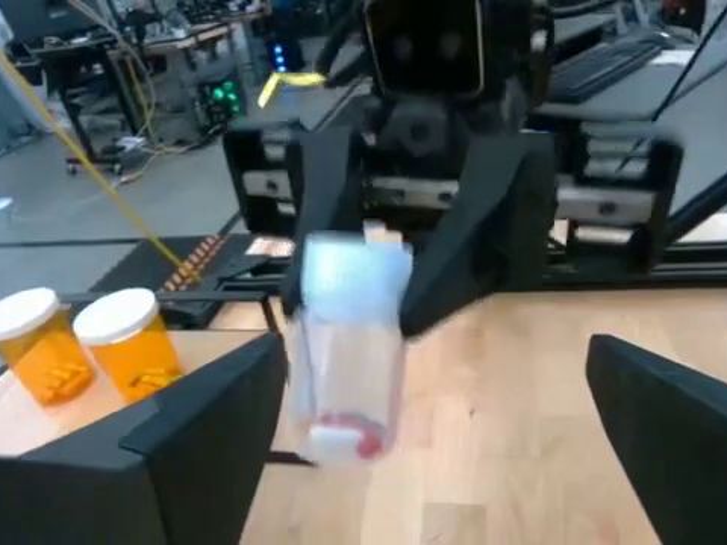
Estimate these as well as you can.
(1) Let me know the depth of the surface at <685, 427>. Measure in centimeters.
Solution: 7 centimeters.
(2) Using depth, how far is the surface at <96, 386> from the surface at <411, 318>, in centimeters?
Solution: 29 centimeters.
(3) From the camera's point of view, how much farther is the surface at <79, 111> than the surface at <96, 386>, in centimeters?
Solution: 371 centimeters.
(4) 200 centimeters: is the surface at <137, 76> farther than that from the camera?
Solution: Yes.
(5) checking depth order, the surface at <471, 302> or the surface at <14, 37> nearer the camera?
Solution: The surface at <471, 302>.
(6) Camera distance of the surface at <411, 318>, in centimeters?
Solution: 13 centimeters.
